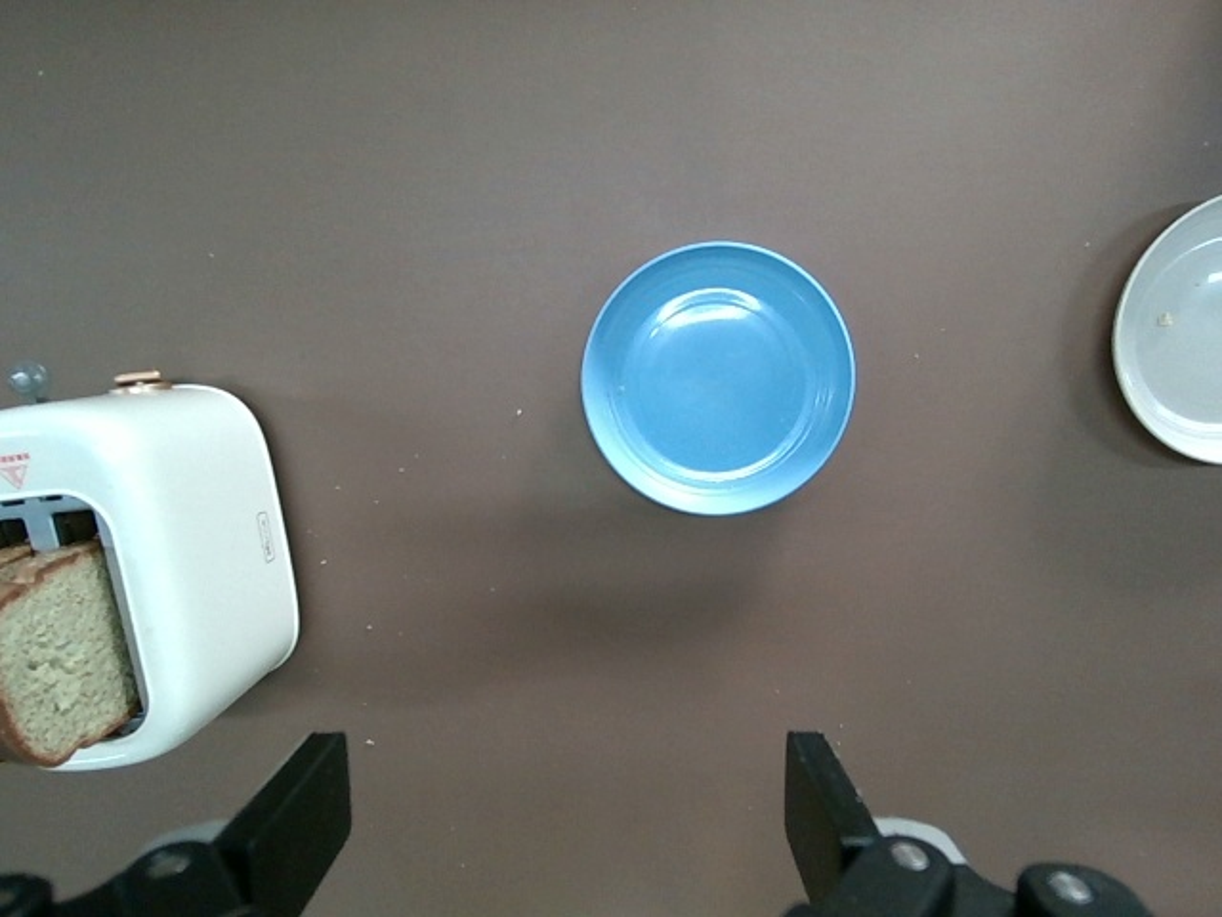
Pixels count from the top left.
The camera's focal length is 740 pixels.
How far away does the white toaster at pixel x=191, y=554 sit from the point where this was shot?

0.454 m.

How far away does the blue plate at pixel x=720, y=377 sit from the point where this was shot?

0.555 m.

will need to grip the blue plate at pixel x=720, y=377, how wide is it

My estimate is 0.199 m.

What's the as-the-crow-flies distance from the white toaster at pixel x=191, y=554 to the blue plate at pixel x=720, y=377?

Roughly 0.375 m.

